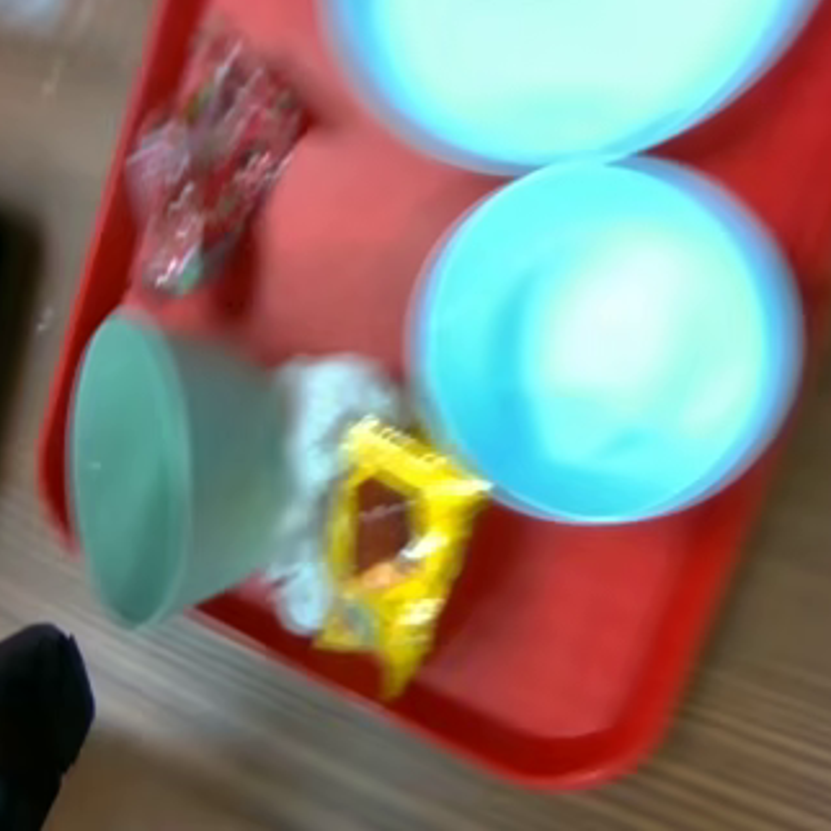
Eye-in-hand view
Q1. Camera-to-red tray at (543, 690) range? Use metres. Use a full sentence.
A1. Along the camera's viewing axis, the red tray is 0.329m out.

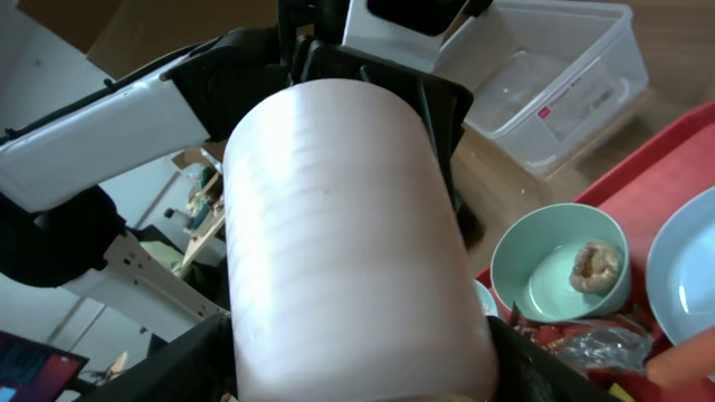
Q2. Camera-to-red tray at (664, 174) range? Use metres. Use a full sentence.
A2. Along the camera's viewing axis, the red tray is 0.340m out.

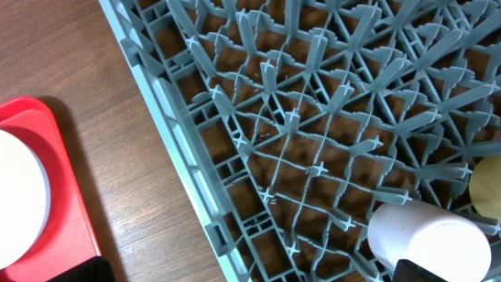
Q3. Camera-to-red tray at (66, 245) range? Use metres. Use a full sentence.
A3. Along the camera's viewing axis, the red tray is 0.380m out.

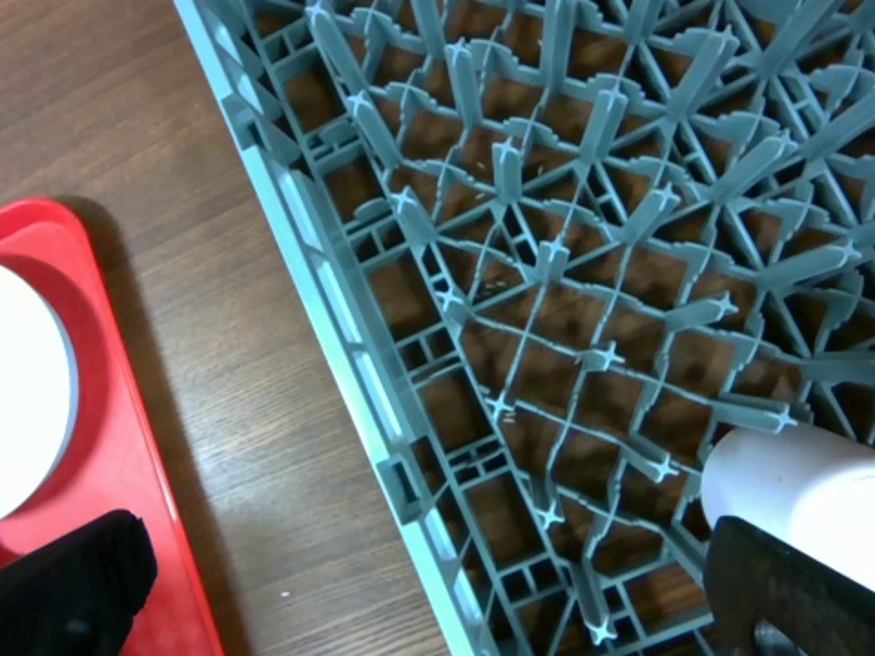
Q4. Camera-to-red tray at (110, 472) range? Use metres. Use a full sentence.
A4. Along the camera's viewing axis, the red tray is 0.392m out.

